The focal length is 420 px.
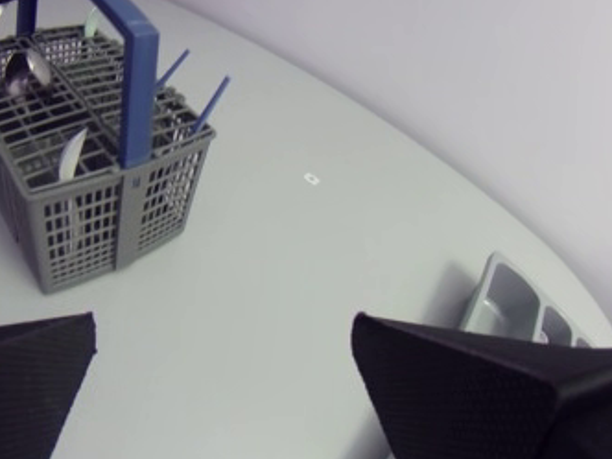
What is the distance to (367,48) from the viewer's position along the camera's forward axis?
0.66 m

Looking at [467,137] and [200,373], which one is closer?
[200,373]

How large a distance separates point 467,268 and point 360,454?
29.5cm

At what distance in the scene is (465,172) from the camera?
2.266ft

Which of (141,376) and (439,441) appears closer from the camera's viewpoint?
(439,441)

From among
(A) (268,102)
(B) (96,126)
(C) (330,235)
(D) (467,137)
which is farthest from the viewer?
(D) (467,137)

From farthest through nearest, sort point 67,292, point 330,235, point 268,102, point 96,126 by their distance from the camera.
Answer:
point 268,102
point 330,235
point 67,292
point 96,126

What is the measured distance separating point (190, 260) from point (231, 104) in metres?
0.28

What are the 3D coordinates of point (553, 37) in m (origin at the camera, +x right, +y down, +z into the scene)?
(0.388, -0.275, 0.504)

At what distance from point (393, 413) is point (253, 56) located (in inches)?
27.70

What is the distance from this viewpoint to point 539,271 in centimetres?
58.6

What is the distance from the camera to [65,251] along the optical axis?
25.5 centimetres

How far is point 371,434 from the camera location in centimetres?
31.5

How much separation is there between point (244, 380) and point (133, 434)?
95 millimetres

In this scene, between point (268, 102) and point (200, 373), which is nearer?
point (200, 373)

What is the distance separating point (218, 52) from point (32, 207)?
0.54 m

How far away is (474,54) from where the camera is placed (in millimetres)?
584

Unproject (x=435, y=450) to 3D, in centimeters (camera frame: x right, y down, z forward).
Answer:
(2.6, 4.1, 6.8)

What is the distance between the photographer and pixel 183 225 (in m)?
0.36

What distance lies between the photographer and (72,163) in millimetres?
234

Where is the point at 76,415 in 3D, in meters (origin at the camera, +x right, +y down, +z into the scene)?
(-0.150, 0.130, 0.234)

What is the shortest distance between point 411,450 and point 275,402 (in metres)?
0.25

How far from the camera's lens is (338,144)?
584mm
